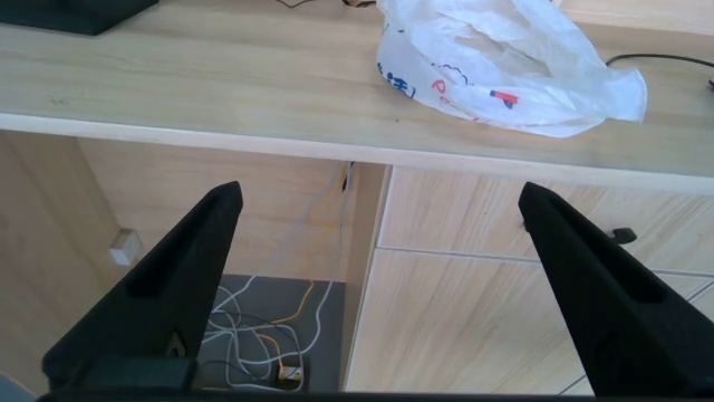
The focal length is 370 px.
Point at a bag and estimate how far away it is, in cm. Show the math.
Pixel: (519, 76)
Opposite edges: (378, 68), (611, 68)
Apparent size = 611 − 378 = 233 px
Physical size ≈ 22.6 cm
Distance = focal length × physical size ÷ apparent size = 370 × 22.6 ÷ 233 = 35.9 cm
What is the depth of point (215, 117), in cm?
36.2
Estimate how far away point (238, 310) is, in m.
1.174
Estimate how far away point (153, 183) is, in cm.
98.6
